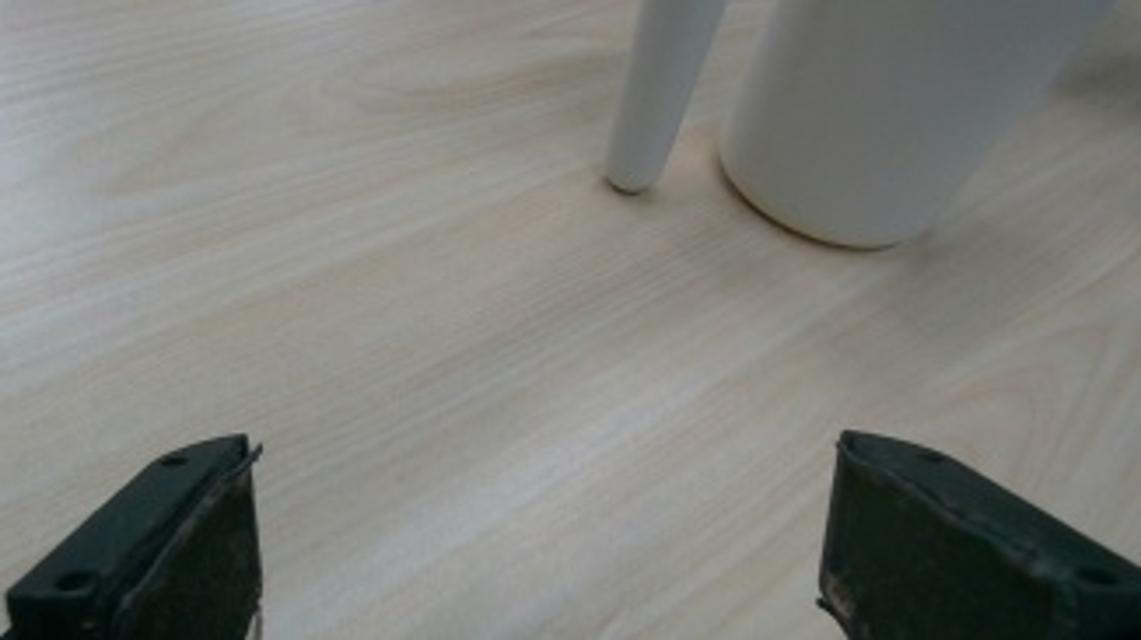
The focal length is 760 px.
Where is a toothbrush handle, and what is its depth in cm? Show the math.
Position in the image: (659, 89)
Opposite edges: (627, 79), (686, 102)
Apparent span = sqrt((686 - 627)**2 + (102 - 79)**2) = 63 px
Real span ~ 1.7 cm
Depth = focal length * real span / apparent span = 760 * 1.7 / 63 = 20.5 cm
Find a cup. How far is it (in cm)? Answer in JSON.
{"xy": [897, 106], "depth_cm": 18.9}
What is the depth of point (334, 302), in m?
0.187
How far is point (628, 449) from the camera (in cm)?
17.2
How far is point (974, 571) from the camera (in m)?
0.071
